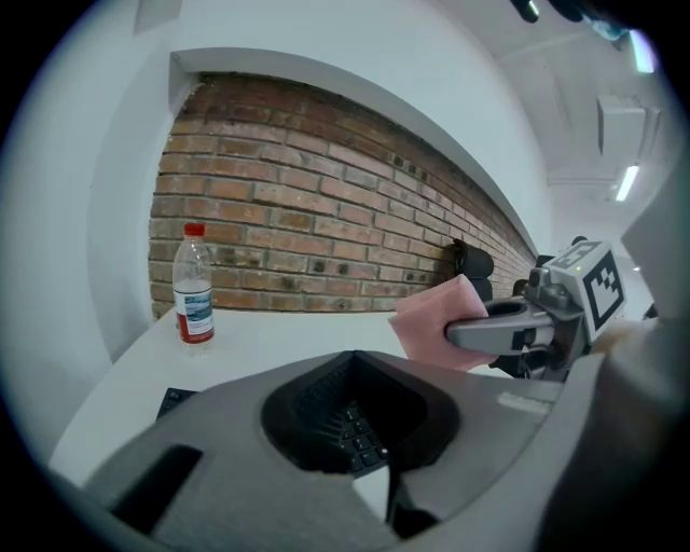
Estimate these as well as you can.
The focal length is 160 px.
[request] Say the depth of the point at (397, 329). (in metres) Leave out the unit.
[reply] 0.173
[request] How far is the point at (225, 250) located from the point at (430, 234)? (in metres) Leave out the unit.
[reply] 0.726
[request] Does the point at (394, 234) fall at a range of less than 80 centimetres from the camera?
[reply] yes
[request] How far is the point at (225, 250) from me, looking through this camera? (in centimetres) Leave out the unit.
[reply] 36.7
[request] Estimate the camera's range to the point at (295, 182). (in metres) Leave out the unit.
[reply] 0.401
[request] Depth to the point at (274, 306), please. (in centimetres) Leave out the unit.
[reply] 45.0
